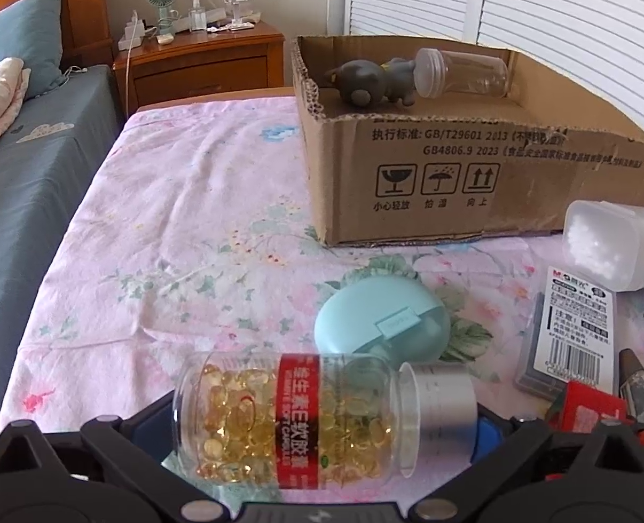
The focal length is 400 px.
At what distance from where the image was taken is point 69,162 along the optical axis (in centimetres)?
56.4

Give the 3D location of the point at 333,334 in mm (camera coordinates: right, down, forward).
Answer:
(5, 29, 157)

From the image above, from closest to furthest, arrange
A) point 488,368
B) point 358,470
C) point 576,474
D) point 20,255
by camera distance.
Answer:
point 576,474 < point 358,470 < point 488,368 < point 20,255

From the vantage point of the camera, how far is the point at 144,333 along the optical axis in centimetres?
17.5

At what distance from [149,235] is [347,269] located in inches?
4.85

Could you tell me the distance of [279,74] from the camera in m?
1.062

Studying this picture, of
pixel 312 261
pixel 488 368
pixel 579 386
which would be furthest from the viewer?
pixel 312 261

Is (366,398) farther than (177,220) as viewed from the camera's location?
No

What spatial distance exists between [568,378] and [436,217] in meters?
0.111

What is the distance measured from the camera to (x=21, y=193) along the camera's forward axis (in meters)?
0.446

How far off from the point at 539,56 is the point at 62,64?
4.042 ft

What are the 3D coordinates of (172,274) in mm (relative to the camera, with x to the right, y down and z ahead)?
(-81, 6, 205)

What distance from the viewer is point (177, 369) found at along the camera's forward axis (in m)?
0.163

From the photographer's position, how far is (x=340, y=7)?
129.3cm

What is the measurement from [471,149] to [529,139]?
0.118ft

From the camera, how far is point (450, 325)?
0.545ft

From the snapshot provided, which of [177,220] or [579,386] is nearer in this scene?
[579,386]

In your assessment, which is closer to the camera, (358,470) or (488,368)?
(358,470)

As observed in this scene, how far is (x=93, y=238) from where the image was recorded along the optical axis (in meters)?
0.228

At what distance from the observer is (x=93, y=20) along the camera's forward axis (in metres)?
0.887

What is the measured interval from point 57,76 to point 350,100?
0.950 metres

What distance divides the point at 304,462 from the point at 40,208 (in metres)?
0.523

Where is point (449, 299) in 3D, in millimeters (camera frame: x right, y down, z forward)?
(65, 19, 194)
